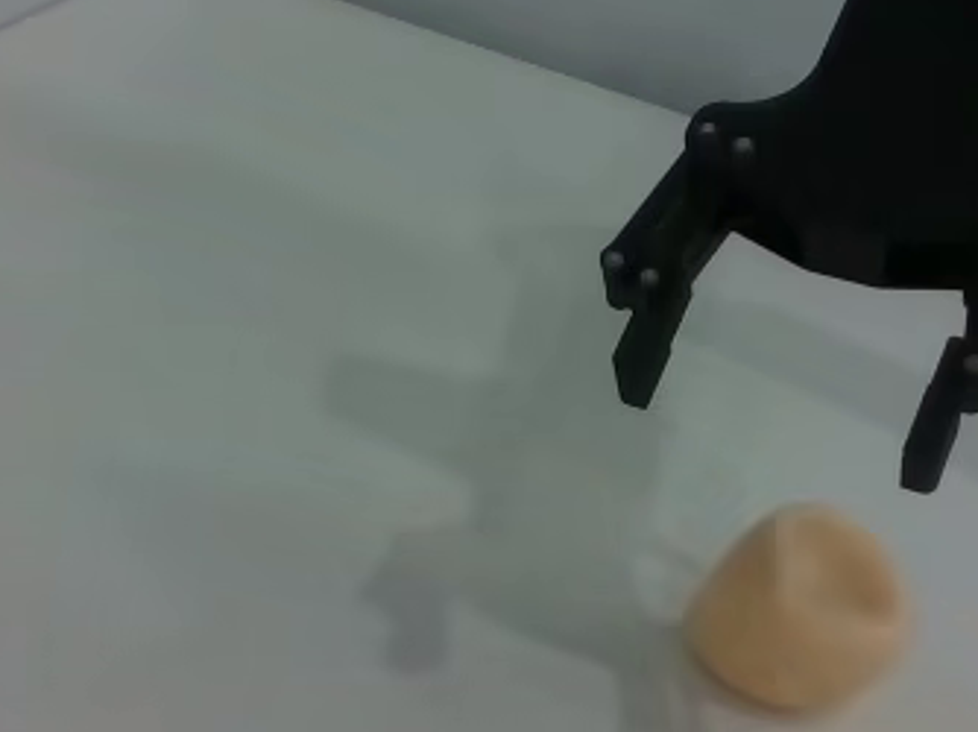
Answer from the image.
Can you tell whether the pastry near x=797, y=607 is broader than 0.11 m?
no
Looking at this photo, what's the depth of the pastry near x=797, y=607? In m, please. Number only.
0.486
